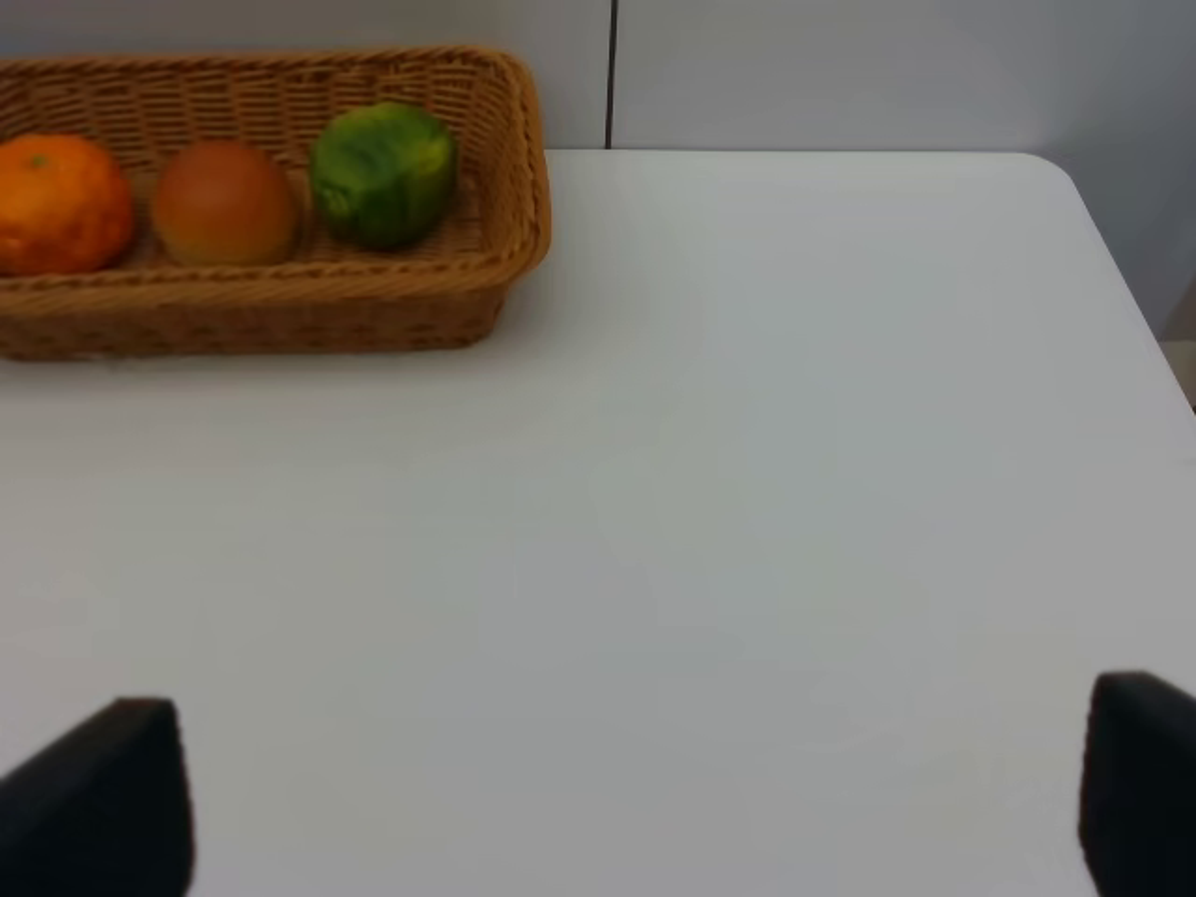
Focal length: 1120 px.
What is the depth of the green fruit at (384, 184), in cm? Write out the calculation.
Physical span ≈ 6.6 cm
Endpoints: (384, 103), (384, 249)
Span in the image = 249 - 103 = 146 px
Distance from the camera = focal length × physical span / span in the image = 1120 × 6.6 / 146 = 50.6 cm
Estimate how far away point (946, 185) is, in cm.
63.1
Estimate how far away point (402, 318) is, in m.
0.51
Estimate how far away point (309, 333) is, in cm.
51.3
